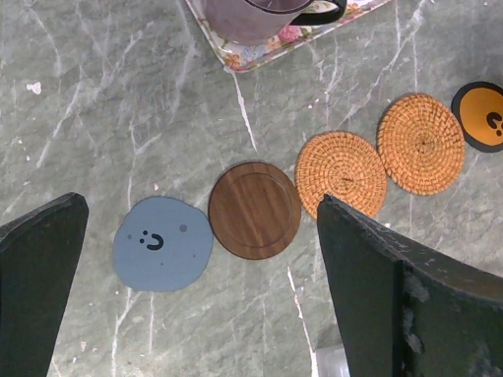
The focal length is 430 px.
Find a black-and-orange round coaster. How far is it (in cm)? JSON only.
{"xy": [479, 101], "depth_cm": 48.0}
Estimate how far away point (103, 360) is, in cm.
35.3
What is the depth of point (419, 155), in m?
0.448
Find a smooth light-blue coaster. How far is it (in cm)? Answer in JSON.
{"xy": [163, 239], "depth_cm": 37.6}
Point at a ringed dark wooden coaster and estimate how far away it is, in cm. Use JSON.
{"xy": [253, 200], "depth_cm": 39.6}
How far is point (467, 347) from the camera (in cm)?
6.0
